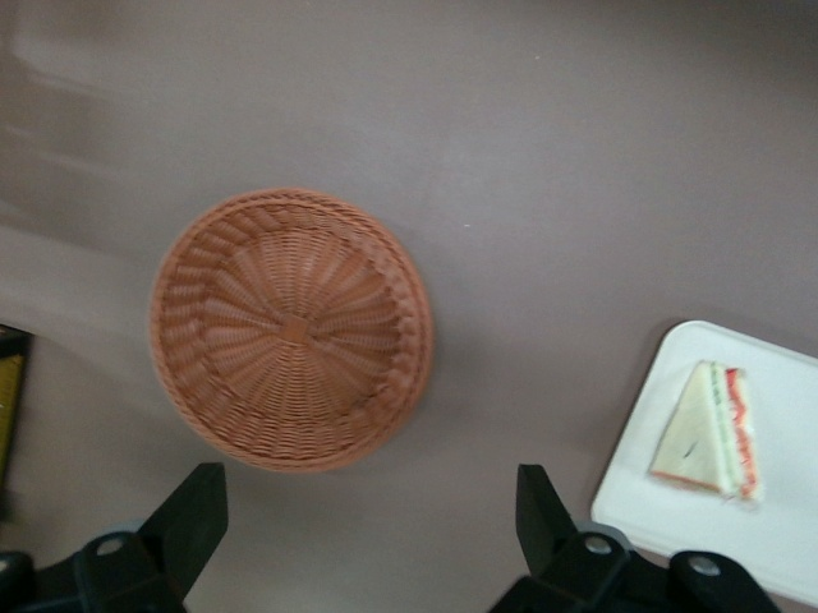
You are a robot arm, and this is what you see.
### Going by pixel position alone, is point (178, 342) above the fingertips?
yes

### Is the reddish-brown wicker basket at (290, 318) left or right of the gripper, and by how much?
left by 11.8 cm

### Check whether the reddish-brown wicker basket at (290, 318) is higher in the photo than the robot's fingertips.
yes

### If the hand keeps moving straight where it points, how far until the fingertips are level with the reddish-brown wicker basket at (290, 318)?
37.8 cm

